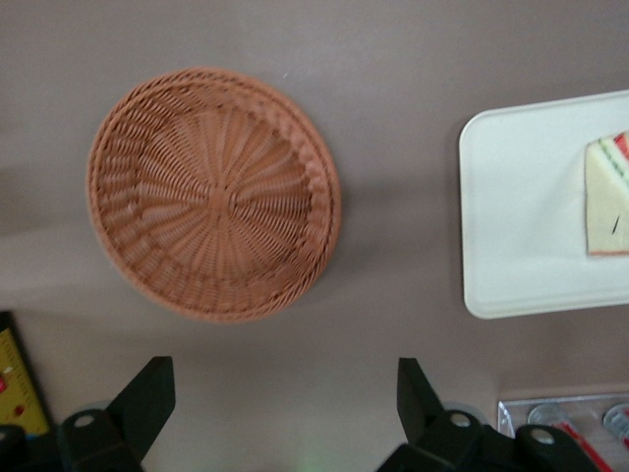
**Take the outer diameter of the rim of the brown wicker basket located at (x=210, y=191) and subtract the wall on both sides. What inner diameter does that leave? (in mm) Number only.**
275

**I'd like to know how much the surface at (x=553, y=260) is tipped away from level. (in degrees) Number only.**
0

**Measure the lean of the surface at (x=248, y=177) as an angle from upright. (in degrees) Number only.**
89

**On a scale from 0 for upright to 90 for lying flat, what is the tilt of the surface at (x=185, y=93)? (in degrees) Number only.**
27

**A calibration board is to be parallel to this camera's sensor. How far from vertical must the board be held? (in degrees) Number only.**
72

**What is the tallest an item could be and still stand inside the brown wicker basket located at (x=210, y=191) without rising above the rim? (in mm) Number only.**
48

